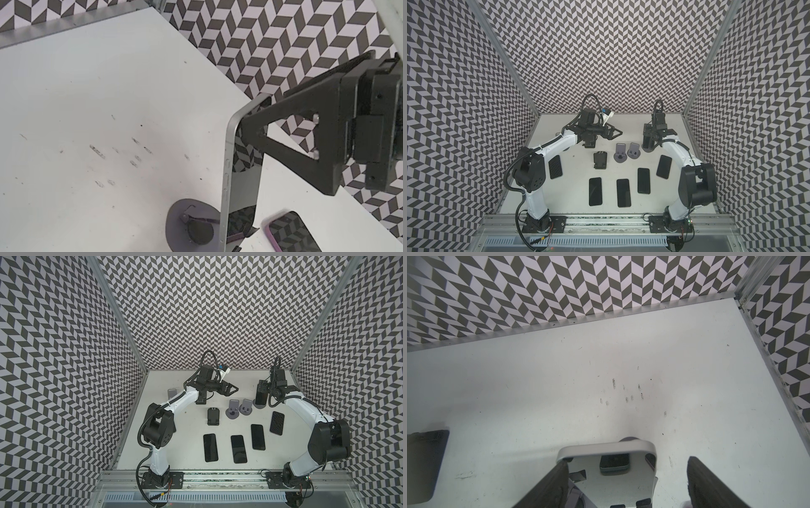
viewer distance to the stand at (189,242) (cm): 35.4
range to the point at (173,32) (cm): 62.9
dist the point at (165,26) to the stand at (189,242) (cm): 39.8
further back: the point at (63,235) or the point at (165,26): point at (165,26)
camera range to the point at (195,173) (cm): 42.8
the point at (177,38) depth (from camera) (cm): 62.4
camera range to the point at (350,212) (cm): 53.0
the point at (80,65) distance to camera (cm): 46.4
